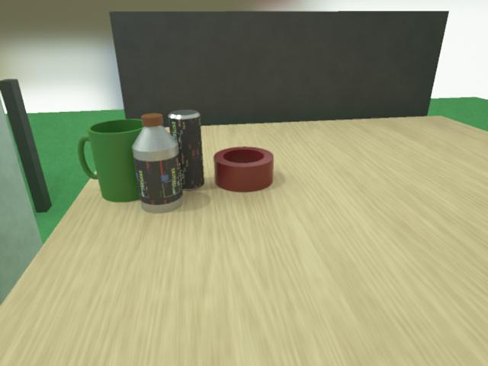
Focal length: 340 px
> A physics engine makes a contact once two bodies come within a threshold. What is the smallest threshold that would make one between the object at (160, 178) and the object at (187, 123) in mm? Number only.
18
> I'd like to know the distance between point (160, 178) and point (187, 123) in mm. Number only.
105
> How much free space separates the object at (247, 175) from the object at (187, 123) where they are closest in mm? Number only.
20
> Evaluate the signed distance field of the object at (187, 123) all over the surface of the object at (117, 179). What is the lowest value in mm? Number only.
32
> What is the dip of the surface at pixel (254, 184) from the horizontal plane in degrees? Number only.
90
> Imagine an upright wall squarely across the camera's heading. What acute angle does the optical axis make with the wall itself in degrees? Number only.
66
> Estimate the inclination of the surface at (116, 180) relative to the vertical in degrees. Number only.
1
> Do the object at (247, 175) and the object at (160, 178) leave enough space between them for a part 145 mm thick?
no
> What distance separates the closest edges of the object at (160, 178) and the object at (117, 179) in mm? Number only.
5
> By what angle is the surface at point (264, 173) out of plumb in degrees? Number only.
0
